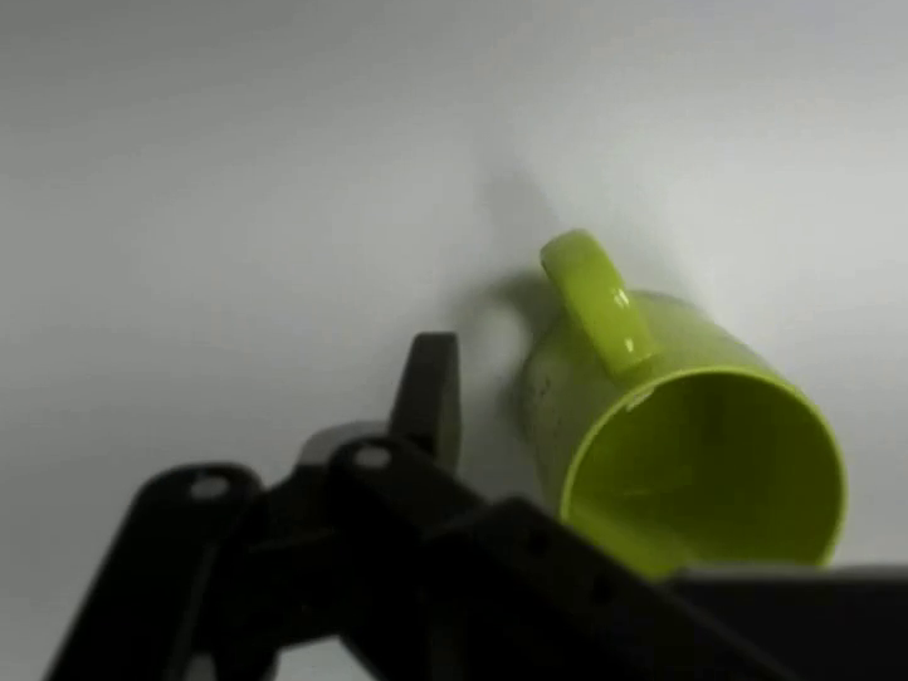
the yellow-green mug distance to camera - 35.7 centimetres
